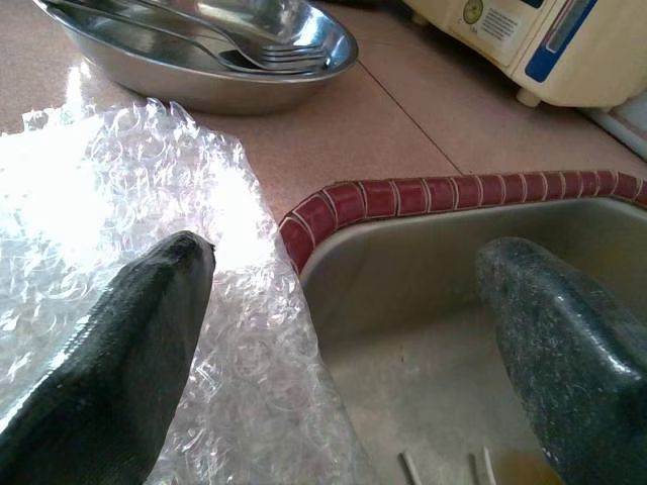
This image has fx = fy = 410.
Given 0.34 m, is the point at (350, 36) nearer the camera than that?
Yes

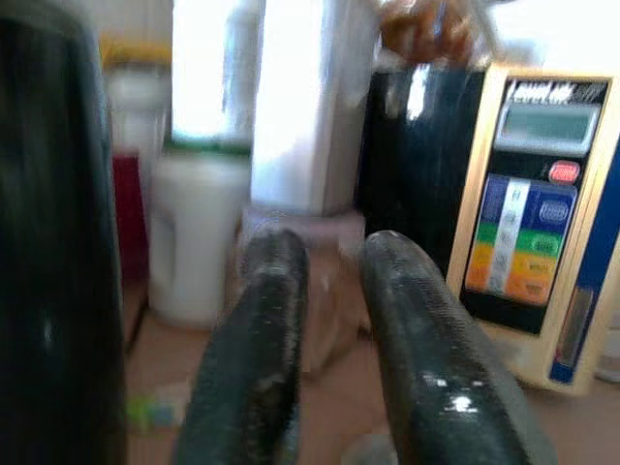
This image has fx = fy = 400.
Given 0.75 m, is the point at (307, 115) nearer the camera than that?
Yes

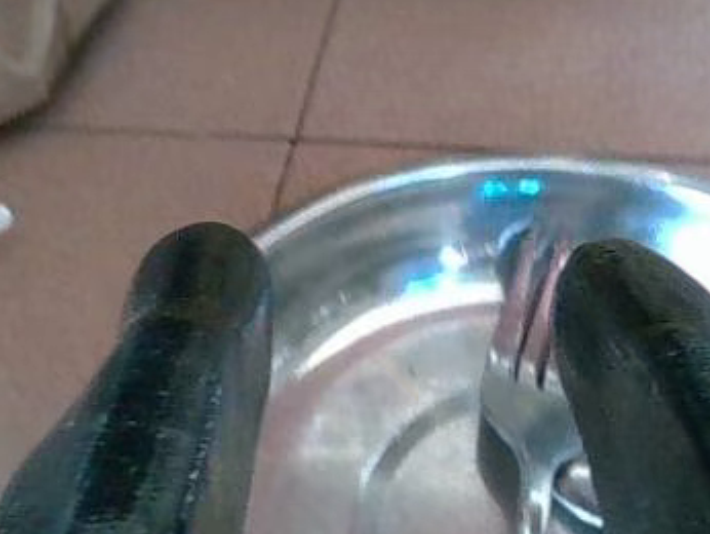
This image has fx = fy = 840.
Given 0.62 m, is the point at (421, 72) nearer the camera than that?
Yes

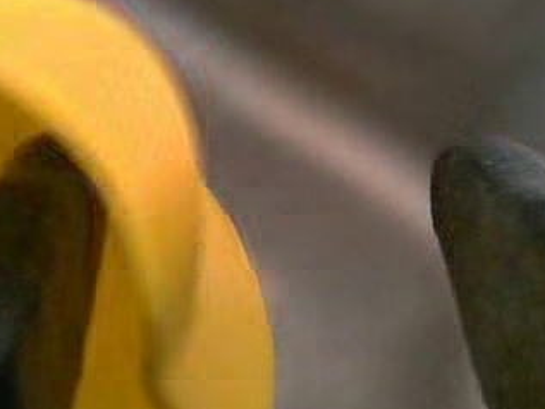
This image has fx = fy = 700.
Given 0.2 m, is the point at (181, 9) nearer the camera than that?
No

